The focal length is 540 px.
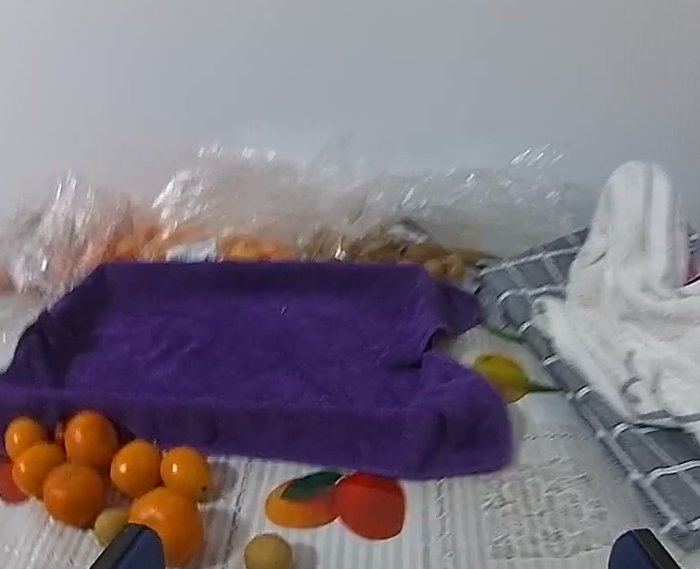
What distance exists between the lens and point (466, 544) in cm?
26.9

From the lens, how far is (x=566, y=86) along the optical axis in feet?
1.78

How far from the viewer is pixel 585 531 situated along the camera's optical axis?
10.58 inches

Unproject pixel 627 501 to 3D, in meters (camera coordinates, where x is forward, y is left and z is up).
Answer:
(0.287, -0.176, -0.131)

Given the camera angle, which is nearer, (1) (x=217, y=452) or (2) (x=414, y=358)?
(1) (x=217, y=452)

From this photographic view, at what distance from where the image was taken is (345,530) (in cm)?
28.0

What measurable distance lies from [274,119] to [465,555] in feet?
1.60

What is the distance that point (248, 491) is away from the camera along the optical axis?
30.6 cm

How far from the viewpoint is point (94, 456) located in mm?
300

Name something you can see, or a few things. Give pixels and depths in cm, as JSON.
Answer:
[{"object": "grey checked cloth", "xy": [663, 474], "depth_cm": 27.1}, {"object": "purple tray", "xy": [253, 350], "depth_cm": 43.1}]

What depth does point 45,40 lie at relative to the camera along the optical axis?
0.55 meters

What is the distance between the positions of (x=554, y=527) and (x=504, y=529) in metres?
0.03

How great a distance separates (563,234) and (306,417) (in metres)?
0.35

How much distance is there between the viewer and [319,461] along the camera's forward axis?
12.75 inches

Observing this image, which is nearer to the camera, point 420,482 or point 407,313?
point 420,482

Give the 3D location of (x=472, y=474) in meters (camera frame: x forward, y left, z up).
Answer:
(0.316, -0.077, -0.118)

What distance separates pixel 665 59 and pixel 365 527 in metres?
0.59

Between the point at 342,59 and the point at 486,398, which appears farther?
the point at 342,59
